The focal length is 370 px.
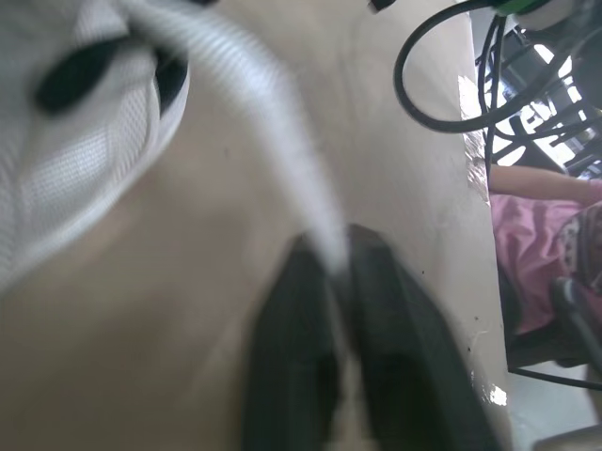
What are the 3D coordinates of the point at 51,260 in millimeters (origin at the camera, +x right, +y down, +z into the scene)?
(-61, 10, 89)

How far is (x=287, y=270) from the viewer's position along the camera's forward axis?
7.6 cm

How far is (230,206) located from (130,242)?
0.033 meters

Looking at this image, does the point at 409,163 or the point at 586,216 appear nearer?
the point at 409,163

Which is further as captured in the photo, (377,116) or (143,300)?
(377,116)

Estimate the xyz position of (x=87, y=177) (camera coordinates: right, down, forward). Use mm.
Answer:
(-52, -11, 89)

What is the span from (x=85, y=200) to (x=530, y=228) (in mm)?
900

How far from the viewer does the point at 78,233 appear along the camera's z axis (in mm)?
93

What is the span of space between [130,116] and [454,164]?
22.8cm

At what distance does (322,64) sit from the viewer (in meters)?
0.213

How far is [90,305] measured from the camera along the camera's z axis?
0.284 feet

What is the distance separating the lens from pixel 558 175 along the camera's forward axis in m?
0.856

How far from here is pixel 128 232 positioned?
0.100 m

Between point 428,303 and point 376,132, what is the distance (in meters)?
0.161

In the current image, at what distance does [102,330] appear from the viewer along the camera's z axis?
3.38 inches

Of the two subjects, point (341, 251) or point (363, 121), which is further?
point (363, 121)

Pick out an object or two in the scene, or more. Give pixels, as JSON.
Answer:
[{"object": "white strap", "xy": [274, 123]}]

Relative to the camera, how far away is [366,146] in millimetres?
203
